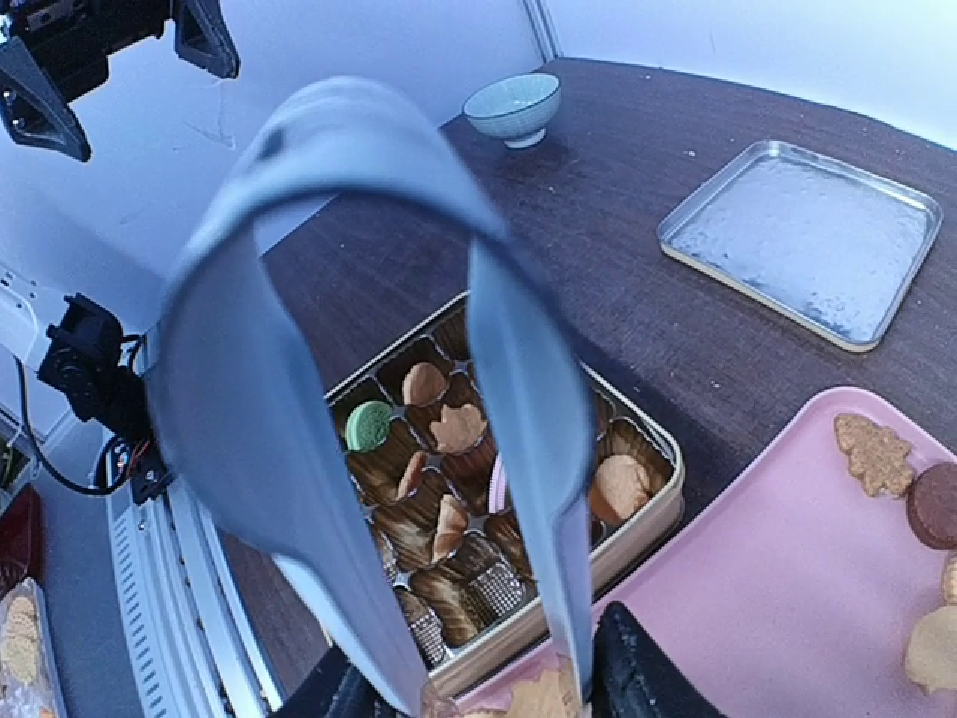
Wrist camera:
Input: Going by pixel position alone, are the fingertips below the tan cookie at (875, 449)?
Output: Yes.
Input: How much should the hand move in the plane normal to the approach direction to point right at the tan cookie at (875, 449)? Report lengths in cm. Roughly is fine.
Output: Right 20 cm / down 4 cm.
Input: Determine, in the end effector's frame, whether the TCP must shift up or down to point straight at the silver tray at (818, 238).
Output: Up.
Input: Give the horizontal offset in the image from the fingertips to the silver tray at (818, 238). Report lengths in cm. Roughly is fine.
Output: Right 24 cm.
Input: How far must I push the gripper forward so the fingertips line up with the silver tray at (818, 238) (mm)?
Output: 262 mm.
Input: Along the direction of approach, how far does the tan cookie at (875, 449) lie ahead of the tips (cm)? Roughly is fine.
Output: 11 cm.
